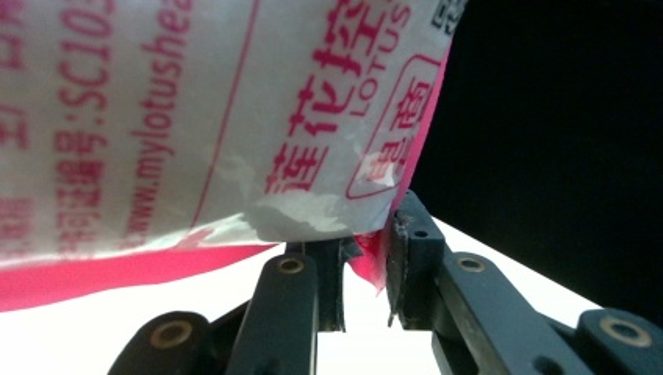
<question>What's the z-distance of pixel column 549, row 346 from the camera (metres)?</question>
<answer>The camera sees pixel column 549, row 346 at a depth of 0.049 metres.</answer>
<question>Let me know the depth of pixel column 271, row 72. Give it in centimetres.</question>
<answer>From where the picture was taken, pixel column 271, row 72 is about 4.8 centimetres away.</answer>
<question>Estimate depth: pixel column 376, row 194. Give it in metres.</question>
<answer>Seen from the camera, pixel column 376, row 194 lies at a depth of 0.074 metres.</answer>
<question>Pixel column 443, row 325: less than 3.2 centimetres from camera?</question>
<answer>no</answer>
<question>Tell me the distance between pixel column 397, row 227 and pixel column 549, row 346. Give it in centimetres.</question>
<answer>From pixel column 397, row 227 to pixel column 549, row 346 it is 3.7 centimetres.</answer>
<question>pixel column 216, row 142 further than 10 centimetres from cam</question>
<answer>no</answer>
